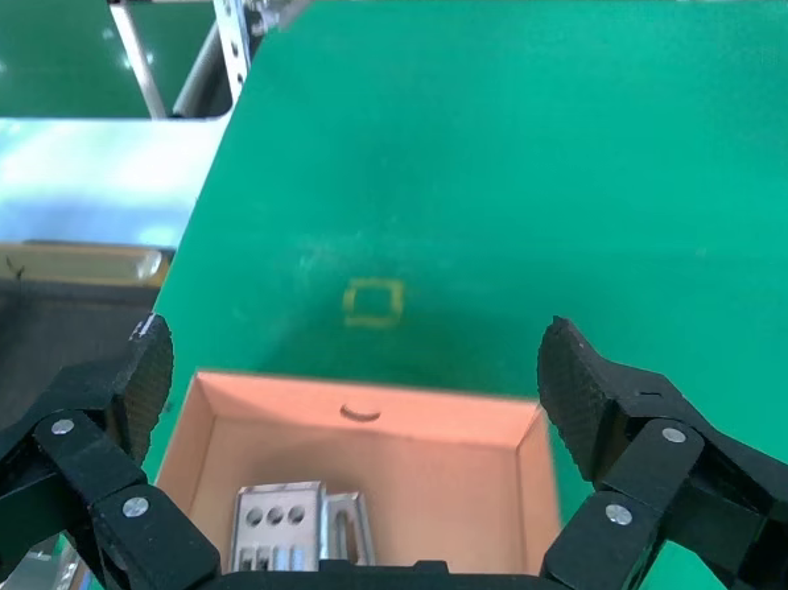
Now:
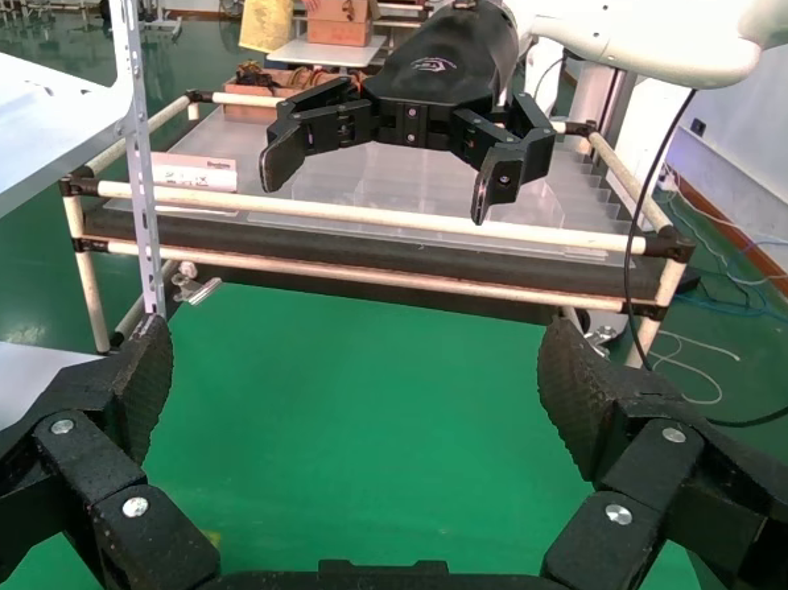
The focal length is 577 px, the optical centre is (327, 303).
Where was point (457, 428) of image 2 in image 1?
[678, 135]
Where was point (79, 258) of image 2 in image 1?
[118, 15]
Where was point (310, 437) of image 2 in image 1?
[485, 162]
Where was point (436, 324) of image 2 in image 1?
[611, 18]
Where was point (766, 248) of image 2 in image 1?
out of view
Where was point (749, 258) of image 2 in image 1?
out of view
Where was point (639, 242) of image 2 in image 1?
out of view
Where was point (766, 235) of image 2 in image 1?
out of view
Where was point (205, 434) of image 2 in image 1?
[346, 172]
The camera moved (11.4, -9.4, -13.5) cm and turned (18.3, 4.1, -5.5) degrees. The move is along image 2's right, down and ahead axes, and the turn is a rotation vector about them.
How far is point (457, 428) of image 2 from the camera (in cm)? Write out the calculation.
Same point in image 1: (678, 135)
Lens distortion: small
Corrected for the turn = (678, 135) rotated by (-18.3, -4.1, 5.5) degrees = (619, 356)
Disparity in x = 619 - 457 = 162 px
Pixels from centre = 619 - 327 = 292 px
Depth = (focal length * move right - pixels from centre * move ahead) / disparity = (577 * 11.4 - 292 * (-13.5)) / 162 = (6577.8 - (-3942)) / 162 = 10519.8 / 162 = 64.9 cm
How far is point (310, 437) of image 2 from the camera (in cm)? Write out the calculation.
Same point in image 1: (485, 162)
Lens distortion: small
Corrected for the turn = (485, 162) rotated by (-18.3, -4.1, 5.5) degrees = (442, 363)
Disparity in x = 442 - 310 = 132 px
Pixels from centre = 442 - 327 = 115 px
Depth = (focal length * move right - pixels from centre * move ahead) / disparity = (577 * 11.4 - 115 * (-13.5)) / 132 = (6577.8 - (-1552.5)) / 132 = 8130.3 / 132 = 61.6 cm
